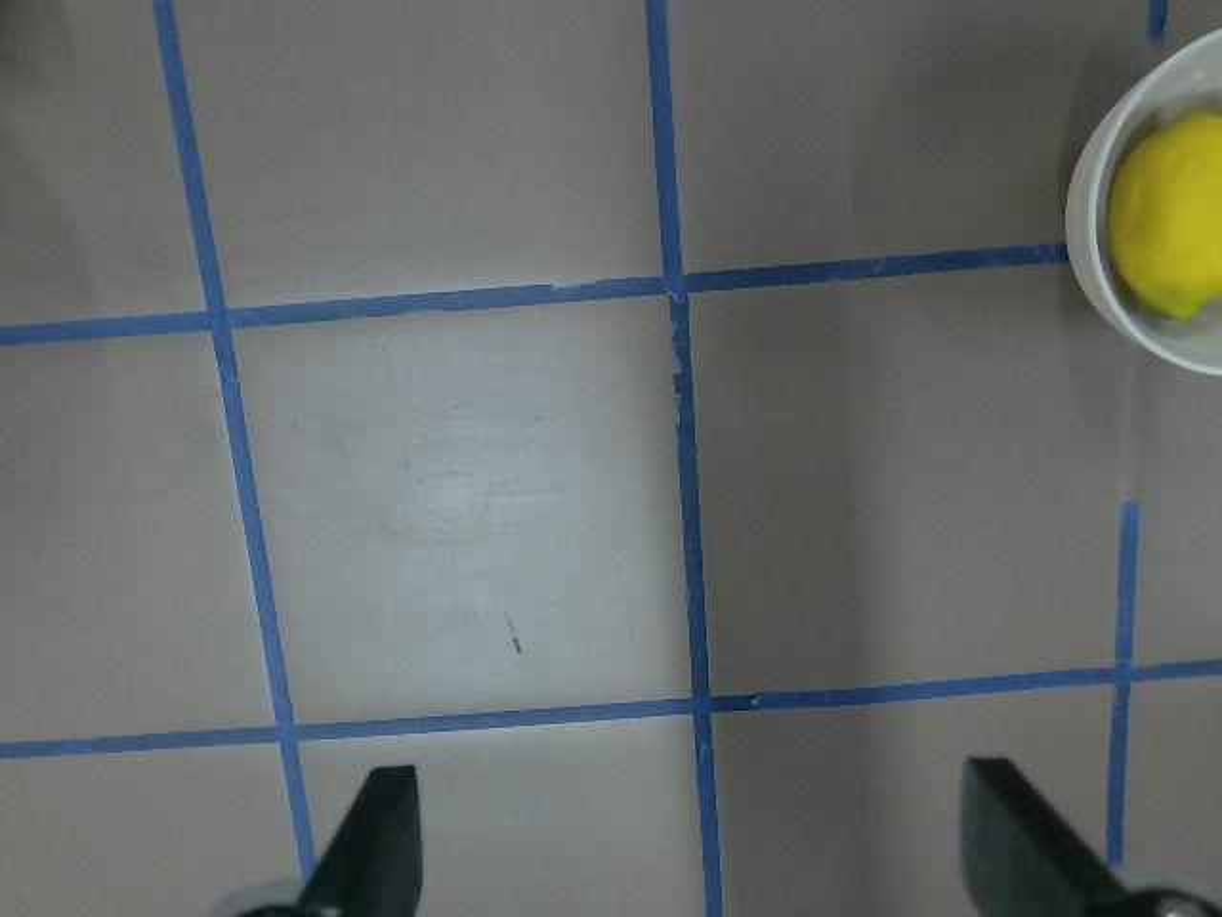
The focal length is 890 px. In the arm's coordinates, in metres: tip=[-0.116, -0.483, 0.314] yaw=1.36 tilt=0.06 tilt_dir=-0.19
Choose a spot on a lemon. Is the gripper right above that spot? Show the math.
Lemon: pixel (1165, 214)
Where the gripper would land: (642, 464)
Error right in the picture ≈ 0.235 m
Error up in the picture ≈ 0.121 m
Picture right, in the arm's axes = (cos(yaw), sin(yaw)) = (cos(1.36), sin(1.36)) = (0.209, 0.978)
Picture up, in the arm's axes = (-sin(yaw), cos(yaw)) = (-0.978, 0.209)
Move = error right × picture right + error up × picture up = 0.235 × (0.209, 0.978) + 0.121 × (-0.978, 0.209) = (-0.069, 0.255) m
Target = tip + move = (-0.116, -0.483) + (-0.069, 0.255) = (-0.185, -0.228) m
Distance to move = √((-0.069)² + 0.255²) = 0.264 m
Lined up (within 0.02 m)? 0.264 ≥ 0.02, so no
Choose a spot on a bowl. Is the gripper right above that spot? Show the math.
Bowl: pixel (1186, 81)
Where the gripper would land: (642, 464)
Error right in the picture ≈ 0.251 m
Error up in the picture ≈ 0.181 m
Picture right, in the arm's axes = (cos(yaw), sin(yaw)) = (cos(1.36), sin(1.36)) = (0.209, 0.978)
Picture up, in the arm's axes = (-sin(yaw), cos(yaw)) = (-0.978, 0.209)
Move = error right × picture right + error up × picture up = 0.251 × (0.209, 0.978) + 0.181 × (-0.978, 0.209) = (-0.125, 0.283) m
Target = tip + move = (-0.116, -0.483) + (-0.125, 0.283) = (-0.241, -0.200) m
Distance to move = √((-0.125)² + 0.283²) = 0.309 m
Lined up (within 0.02 m)? 0.309 ≥ 0.02, so no
